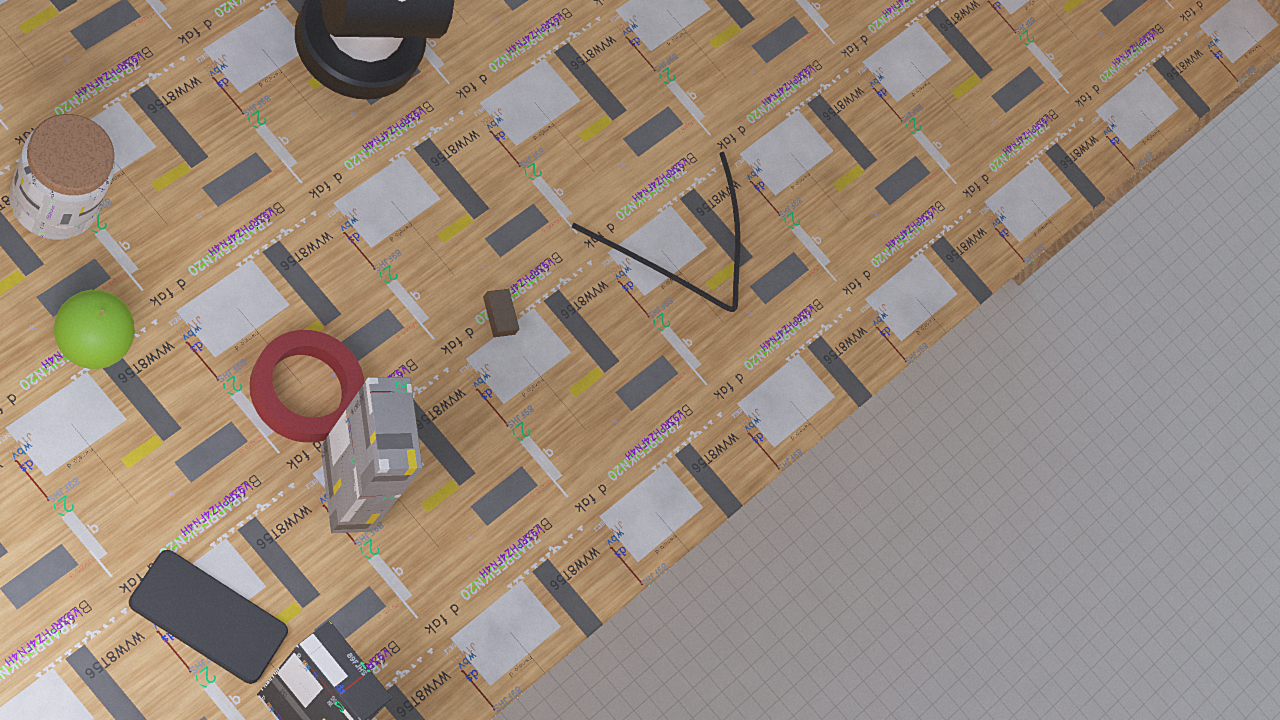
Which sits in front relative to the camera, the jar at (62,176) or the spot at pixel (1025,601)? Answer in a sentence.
The jar at (62,176) is nearer.

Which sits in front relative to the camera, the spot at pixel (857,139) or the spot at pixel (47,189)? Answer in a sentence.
The spot at pixel (47,189) is nearer.

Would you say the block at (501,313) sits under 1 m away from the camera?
No.

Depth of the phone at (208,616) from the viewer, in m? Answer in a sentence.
The depth is 2.6 m.

